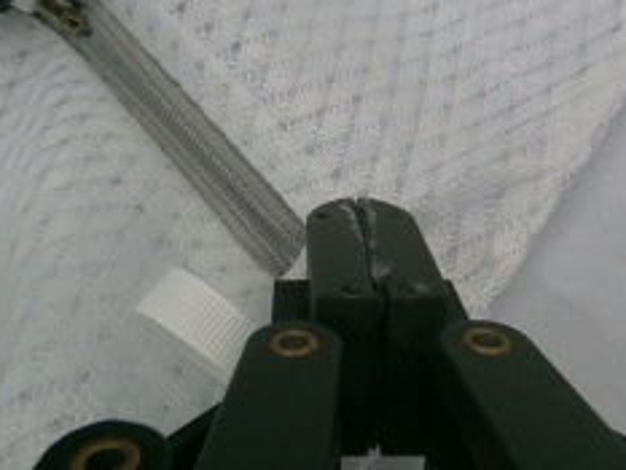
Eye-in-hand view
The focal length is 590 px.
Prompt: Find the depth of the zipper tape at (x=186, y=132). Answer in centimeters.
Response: The depth is 11.5cm.

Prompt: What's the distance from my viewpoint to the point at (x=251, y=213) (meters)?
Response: Estimated at 0.105m.

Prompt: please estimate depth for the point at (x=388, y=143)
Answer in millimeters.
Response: I'd say 120mm.

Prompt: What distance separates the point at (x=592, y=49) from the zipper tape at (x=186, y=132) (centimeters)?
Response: ~8.7cm

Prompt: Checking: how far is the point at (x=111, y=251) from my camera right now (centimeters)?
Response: About 10.2cm from the camera.

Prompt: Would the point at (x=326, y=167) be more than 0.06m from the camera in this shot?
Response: Yes.

